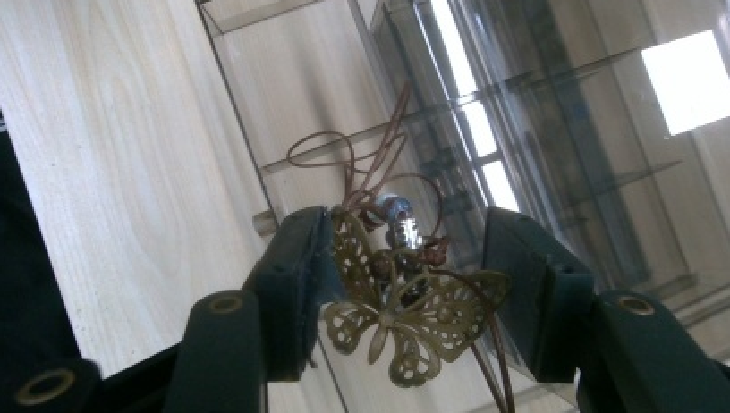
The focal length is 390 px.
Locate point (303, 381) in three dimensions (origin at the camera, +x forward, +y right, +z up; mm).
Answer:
(243, -39, -110)

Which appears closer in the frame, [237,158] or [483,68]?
[237,158]

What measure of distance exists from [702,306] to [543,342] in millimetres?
303

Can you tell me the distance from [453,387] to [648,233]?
0.180 meters

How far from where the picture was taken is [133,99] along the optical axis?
0.785ft

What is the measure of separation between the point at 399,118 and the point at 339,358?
161 millimetres

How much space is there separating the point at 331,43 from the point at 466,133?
0.352ft

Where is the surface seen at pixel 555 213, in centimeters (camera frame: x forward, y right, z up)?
(27.0, 13.4, -0.5)

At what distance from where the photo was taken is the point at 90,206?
0.759ft

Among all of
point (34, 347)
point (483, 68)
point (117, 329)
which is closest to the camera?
point (117, 329)

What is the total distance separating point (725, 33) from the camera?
0.291 m

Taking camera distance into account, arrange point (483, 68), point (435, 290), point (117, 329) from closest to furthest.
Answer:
point (435, 290), point (117, 329), point (483, 68)

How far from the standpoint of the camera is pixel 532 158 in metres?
0.269

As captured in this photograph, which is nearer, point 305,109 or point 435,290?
point 435,290

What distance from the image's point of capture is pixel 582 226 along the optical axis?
273 millimetres

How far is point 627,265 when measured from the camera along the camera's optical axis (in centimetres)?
27.6

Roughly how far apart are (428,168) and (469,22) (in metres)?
0.106

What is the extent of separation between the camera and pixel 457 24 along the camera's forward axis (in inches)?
10.44

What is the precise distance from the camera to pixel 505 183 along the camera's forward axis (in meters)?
0.266

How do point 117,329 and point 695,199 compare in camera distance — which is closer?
point 117,329

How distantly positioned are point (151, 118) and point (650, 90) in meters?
0.345

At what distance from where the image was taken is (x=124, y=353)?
0.753 ft

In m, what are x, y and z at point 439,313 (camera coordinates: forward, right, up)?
(0.096, 0.018, -0.027)
